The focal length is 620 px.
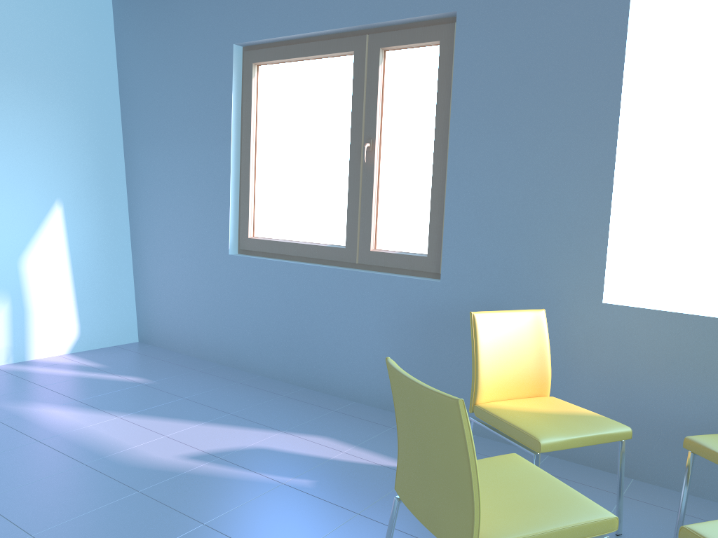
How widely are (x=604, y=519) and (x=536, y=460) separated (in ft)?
1.60

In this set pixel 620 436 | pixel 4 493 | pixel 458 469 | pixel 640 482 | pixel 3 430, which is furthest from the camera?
pixel 3 430

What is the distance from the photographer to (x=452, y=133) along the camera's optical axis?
2926mm

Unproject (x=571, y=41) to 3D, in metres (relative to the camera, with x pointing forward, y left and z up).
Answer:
(2.58, -0.88, 0.95)

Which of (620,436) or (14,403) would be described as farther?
(14,403)

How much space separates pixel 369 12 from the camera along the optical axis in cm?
315

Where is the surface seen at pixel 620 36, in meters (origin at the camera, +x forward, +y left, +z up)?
(2.47, -1.04, 0.93)

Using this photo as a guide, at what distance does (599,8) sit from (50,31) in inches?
132

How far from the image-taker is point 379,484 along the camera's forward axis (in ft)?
7.92

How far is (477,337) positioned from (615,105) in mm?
1112

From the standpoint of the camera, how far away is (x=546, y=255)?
271cm

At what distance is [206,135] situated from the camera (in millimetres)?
3903

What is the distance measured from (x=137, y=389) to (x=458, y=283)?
1.84 m

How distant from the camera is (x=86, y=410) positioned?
306 cm

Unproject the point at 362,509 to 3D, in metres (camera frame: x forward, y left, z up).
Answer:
(2.21, -0.01, -0.86)

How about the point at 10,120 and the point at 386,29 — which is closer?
the point at 386,29

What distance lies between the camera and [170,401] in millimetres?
3239

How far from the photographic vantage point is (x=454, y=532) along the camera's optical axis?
4.51 feet

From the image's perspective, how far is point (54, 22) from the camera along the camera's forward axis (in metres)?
4.02

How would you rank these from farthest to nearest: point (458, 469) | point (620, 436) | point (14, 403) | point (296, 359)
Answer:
point (296, 359) > point (14, 403) > point (620, 436) > point (458, 469)

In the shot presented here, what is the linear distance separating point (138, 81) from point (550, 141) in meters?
2.92

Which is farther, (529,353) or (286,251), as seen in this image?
(286,251)

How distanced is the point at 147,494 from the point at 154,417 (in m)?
0.79
